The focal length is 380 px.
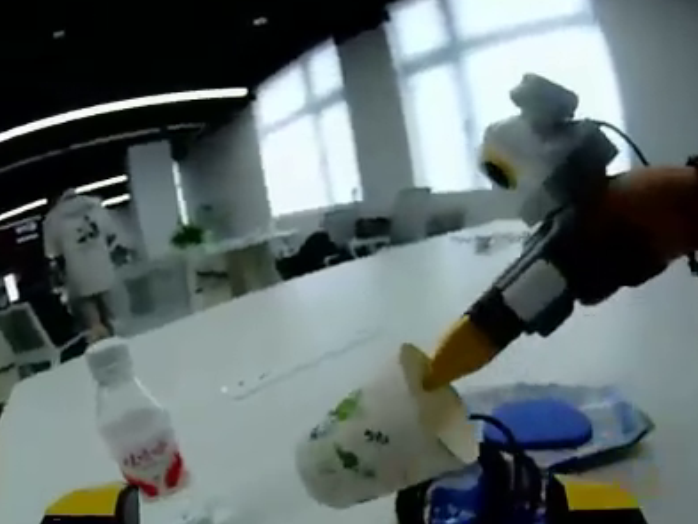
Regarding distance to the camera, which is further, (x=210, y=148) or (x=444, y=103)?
(x=210, y=148)

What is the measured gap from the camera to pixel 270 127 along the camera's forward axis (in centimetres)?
441.6

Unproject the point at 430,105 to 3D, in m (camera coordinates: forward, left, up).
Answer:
(2.792, -0.648, 1.263)

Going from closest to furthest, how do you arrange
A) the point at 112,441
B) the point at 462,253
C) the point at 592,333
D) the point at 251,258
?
the point at 112,441 → the point at 592,333 → the point at 462,253 → the point at 251,258

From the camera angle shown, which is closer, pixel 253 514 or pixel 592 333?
pixel 253 514

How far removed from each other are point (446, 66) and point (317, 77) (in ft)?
5.12

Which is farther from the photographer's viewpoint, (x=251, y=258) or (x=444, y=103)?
(x=251, y=258)

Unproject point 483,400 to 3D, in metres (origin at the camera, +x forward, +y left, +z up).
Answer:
(0.357, -0.143, -0.140)

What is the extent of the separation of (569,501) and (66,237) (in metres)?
2.74

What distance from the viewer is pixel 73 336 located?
71.73 inches

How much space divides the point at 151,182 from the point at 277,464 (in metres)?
5.82

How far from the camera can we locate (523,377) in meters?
0.41

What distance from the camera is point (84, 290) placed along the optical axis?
2.07 metres

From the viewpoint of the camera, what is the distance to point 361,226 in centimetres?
296.7

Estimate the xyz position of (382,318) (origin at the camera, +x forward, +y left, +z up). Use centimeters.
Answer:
(71.2, -6.5, -10.7)

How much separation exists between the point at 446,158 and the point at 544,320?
285.6 centimetres

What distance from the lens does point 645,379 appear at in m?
0.34

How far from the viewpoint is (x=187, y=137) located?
590.9 cm

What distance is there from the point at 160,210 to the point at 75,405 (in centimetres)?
535.3

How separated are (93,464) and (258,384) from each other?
0.867 ft

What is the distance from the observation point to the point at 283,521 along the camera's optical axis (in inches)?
9.81

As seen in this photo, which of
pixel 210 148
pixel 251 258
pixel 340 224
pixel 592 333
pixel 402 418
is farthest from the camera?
pixel 210 148

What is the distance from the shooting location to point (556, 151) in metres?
0.18
